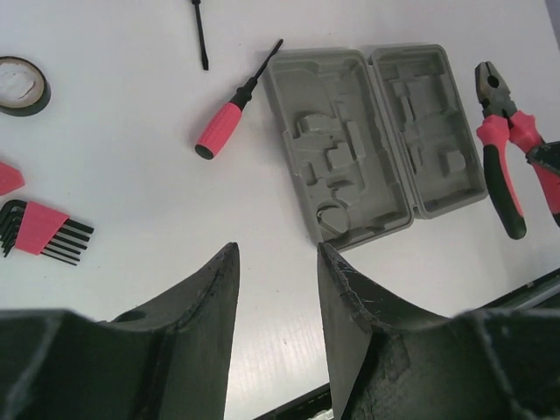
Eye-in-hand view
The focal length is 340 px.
[request] Estimate the left/right move needed to align the gripper with the grey case at (376, 131).
[reply] 4.2 inches to the right
[request] Does the pliers at (504, 124) lie left or right of the jaws?
[reply] right
[request] The screwdriver handle at (220, 129) within 4.7 inches of the fingers' ends? Reply YES or NO.
[reply] NO
[request] How far forward is the grey case at (376, 131), measured from the fingertips along where the gripper points?
[reply] 8.9 inches
